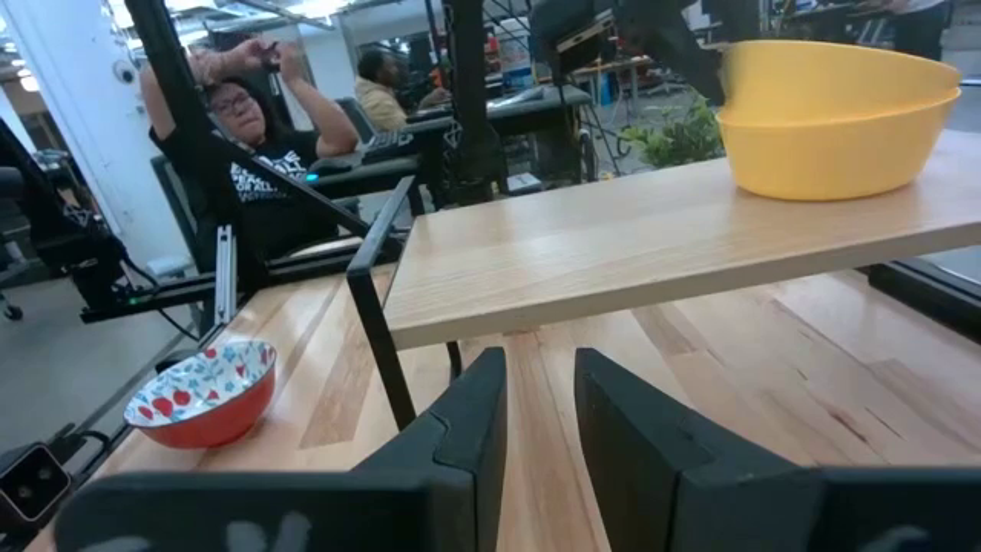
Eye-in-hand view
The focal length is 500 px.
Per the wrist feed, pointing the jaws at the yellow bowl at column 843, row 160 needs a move up.
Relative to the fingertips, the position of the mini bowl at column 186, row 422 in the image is lower.
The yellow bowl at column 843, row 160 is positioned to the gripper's right.
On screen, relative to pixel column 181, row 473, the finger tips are higher.
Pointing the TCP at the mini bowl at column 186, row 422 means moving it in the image down.
